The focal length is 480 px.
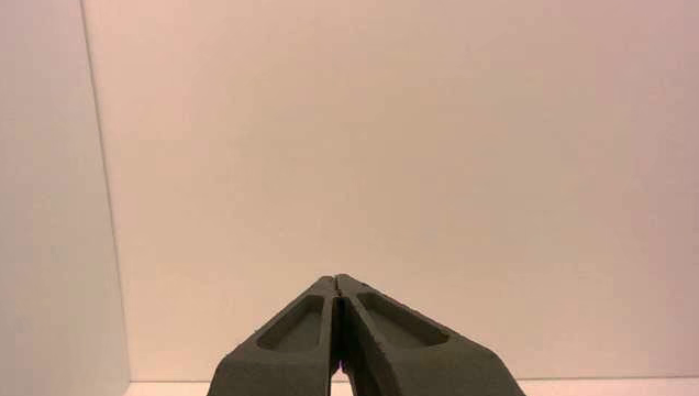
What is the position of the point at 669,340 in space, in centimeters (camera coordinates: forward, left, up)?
(69.5, -44.3, -19.9)

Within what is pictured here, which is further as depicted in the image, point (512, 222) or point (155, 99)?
point (512, 222)

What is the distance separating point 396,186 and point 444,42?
179 millimetres

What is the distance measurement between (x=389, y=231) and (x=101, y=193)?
374mm

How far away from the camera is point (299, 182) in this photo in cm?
60.4

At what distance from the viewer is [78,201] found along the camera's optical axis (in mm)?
526

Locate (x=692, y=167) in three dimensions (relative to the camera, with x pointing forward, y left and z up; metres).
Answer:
(0.631, -0.424, 0.037)

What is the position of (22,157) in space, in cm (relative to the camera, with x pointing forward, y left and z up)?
(42.8, 31.3, 3.9)

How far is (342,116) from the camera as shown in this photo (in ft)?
1.92

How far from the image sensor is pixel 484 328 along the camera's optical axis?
0.67m

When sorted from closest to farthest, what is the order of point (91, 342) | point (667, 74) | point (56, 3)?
point (56, 3)
point (91, 342)
point (667, 74)

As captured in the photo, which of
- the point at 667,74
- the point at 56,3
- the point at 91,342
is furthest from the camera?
the point at 667,74

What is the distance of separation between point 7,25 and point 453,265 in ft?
1.86

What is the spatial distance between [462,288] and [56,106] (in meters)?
0.54

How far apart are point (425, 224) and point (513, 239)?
11.8cm

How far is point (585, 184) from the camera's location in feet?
2.06

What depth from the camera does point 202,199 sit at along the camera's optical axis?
0.60m

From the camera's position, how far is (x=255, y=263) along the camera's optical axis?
2.066 ft

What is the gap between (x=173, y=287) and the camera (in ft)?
2.07

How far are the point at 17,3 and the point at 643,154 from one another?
71.5 centimetres

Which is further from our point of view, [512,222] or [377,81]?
[512,222]

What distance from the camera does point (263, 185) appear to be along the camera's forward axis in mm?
602
